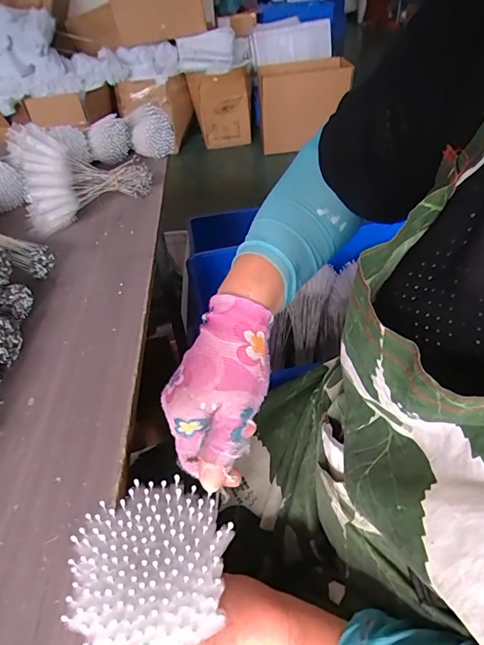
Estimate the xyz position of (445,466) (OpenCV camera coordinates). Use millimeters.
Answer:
(112, 80, 228)

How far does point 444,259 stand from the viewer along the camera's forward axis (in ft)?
0.71

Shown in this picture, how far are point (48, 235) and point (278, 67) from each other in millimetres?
1931

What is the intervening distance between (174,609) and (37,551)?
126 millimetres

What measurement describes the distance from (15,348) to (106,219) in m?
0.31

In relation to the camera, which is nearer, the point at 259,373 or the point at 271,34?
the point at 259,373

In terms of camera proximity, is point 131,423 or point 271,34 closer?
point 131,423

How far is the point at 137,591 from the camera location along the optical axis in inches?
9.39

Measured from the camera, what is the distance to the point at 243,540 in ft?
1.32

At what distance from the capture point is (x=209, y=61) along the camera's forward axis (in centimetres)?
213.0

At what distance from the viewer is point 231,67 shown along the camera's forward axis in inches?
84.61

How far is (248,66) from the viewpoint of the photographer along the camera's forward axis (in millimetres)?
2235

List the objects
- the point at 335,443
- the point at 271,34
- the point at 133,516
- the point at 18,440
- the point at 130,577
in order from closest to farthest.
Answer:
the point at 130,577
the point at 133,516
the point at 335,443
the point at 18,440
the point at 271,34

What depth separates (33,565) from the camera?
29.1cm

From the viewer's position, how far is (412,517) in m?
0.22

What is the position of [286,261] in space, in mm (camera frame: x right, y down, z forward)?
(34, -47, 315)

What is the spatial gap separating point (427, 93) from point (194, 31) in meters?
2.31

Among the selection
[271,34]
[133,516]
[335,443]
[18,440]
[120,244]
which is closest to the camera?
[133,516]

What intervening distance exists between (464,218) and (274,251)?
0.14m

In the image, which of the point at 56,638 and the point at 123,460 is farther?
the point at 123,460

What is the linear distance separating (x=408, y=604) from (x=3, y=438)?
352 millimetres

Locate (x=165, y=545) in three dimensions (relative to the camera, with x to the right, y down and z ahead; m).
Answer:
(-0.047, 0.138, 0.255)

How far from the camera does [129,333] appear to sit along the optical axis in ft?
1.54
